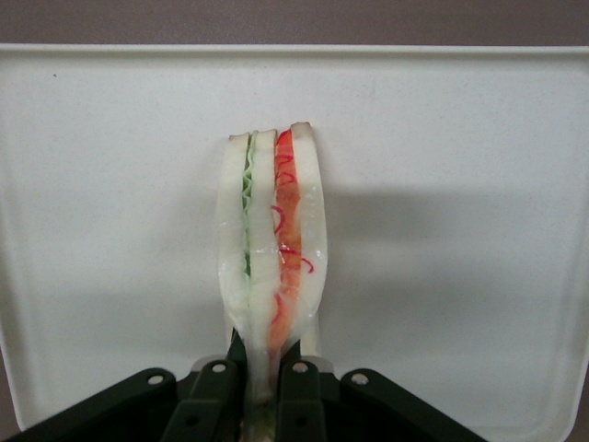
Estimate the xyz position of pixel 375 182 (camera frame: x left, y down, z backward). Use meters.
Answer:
(-0.046, -0.025, -0.212)

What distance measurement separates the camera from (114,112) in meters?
0.203

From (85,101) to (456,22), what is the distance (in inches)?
8.29

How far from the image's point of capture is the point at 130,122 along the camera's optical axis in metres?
0.204

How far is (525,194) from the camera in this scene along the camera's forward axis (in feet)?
0.699

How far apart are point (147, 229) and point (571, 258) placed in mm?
265

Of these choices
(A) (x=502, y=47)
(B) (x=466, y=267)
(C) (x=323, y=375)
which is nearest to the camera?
(C) (x=323, y=375)

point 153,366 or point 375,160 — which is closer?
point 375,160

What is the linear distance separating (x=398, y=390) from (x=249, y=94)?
16.5 centimetres

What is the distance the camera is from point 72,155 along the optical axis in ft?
0.685

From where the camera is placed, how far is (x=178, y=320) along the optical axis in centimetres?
23.5

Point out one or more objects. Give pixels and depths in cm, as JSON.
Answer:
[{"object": "sandwich", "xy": [271, 267], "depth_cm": 14.6}]

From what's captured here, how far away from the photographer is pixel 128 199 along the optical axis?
0.215 metres

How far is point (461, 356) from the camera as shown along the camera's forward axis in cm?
24.0

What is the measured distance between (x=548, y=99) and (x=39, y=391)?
0.374 m

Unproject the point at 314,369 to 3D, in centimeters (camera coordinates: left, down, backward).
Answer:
(-0.6, 4.7, -11.7)

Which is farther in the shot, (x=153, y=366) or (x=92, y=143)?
(x=153, y=366)

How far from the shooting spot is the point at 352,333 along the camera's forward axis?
23.6 cm
